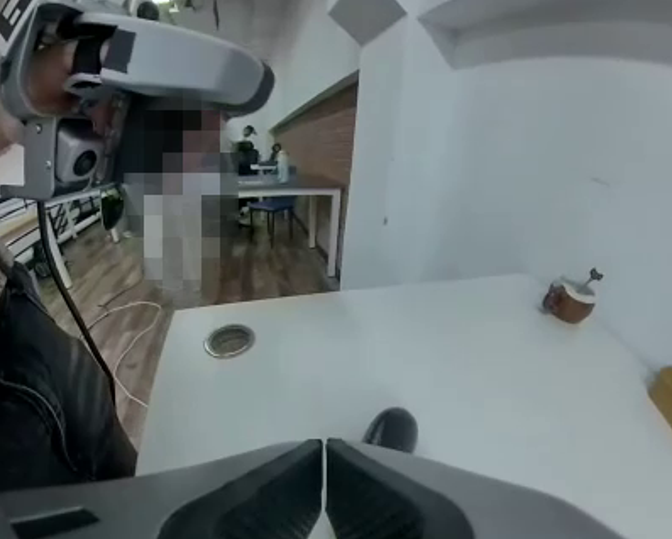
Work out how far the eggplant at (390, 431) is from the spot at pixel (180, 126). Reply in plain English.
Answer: My estimate is 0.262 m.
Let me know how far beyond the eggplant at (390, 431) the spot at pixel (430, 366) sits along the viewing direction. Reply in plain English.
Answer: Around 0.120 m deeper.
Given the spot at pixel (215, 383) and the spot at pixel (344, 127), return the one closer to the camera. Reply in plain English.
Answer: That would be the spot at pixel (215, 383).
